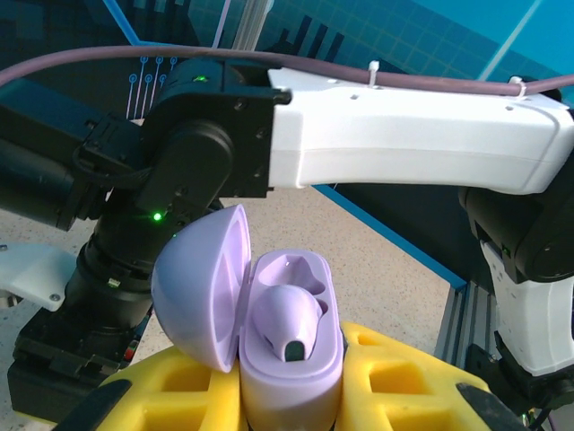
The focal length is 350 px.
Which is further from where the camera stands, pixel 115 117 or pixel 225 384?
pixel 115 117

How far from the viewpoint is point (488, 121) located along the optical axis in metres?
0.193

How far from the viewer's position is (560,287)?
30.4 centimetres

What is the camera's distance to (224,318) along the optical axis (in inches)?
2.57

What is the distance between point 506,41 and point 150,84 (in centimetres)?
67.1

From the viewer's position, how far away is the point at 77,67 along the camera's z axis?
0.565 m

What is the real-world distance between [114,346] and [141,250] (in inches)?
2.91

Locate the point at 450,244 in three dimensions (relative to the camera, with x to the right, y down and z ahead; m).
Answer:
(0.357, 0.065, 0.757)

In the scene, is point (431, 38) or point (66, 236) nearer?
point (66, 236)

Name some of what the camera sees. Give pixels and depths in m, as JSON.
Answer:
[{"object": "lid", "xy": [198, 286], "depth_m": 0.062}, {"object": "charging case", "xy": [291, 369], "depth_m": 0.061}]

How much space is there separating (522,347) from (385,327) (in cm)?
19.6

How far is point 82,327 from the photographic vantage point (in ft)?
0.742

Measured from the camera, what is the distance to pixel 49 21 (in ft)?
1.626

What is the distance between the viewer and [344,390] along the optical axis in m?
0.062

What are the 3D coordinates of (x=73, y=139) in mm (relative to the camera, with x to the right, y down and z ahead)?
(-109, -38, 176)

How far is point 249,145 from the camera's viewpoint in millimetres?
174

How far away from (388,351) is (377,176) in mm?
148

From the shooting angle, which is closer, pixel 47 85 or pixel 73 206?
pixel 73 206
